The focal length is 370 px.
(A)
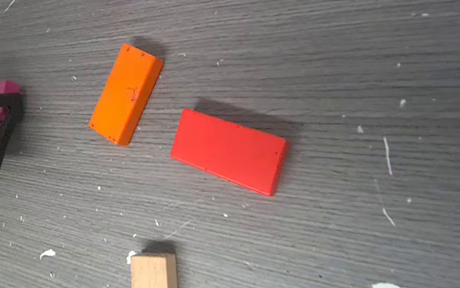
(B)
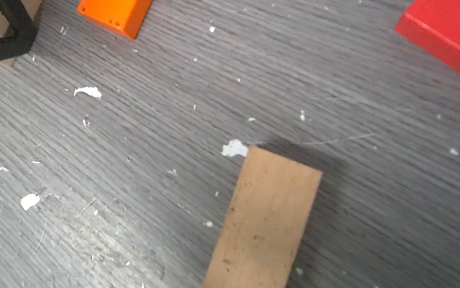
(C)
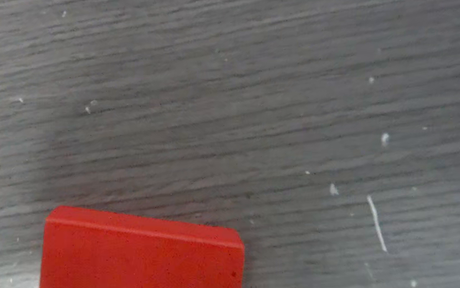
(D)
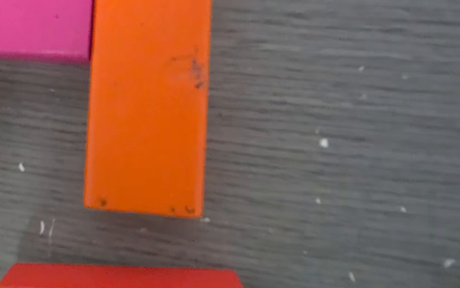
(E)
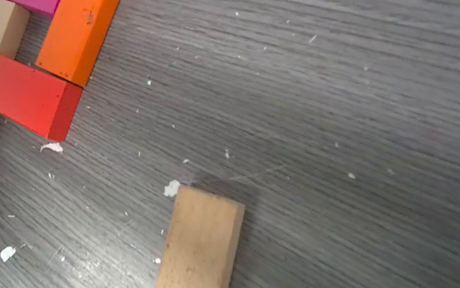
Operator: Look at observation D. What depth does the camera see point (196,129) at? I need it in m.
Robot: 0.088 meters
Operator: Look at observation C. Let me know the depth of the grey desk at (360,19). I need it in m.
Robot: 0.129 meters
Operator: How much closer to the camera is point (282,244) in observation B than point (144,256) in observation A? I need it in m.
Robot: 0.091 meters
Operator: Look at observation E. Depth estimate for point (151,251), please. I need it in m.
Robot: 0.169 meters
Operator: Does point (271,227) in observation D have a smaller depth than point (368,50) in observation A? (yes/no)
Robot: yes
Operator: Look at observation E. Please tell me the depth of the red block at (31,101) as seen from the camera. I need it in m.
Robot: 0.178 meters
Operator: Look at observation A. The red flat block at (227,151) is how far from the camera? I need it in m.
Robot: 0.216 meters
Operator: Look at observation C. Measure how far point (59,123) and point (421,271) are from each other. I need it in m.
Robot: 0.122 meters
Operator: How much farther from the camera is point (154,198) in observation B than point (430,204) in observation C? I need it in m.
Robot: 0.023 meters
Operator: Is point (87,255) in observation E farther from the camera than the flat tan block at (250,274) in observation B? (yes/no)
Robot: yes
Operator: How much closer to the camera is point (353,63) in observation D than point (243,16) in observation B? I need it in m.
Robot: 0.051 meters
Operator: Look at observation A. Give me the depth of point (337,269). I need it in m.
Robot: 0.212 meters
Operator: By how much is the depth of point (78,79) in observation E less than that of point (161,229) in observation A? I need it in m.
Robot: 0.064 meters
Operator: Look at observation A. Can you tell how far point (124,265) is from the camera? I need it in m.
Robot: 0.247 meters
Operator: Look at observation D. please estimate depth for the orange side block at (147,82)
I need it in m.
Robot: 0.085 meters
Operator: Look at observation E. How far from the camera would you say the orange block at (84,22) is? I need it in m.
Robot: 0.174 meters
